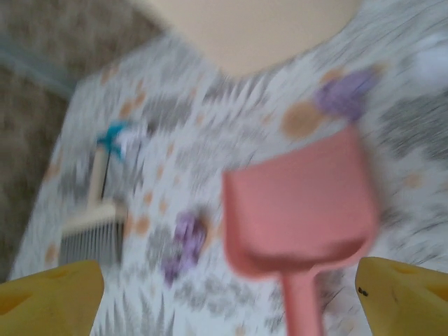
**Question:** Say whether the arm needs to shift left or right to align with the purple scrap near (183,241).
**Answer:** I'd say left.

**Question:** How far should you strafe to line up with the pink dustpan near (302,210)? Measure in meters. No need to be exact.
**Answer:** Roughly 0.07 meters right for the pink dustpan near (302,210).

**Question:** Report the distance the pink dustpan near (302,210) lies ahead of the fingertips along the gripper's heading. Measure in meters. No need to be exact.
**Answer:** 0.15 meters from the fingertips.

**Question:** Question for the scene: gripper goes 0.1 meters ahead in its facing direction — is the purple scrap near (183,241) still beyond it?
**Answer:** Yep

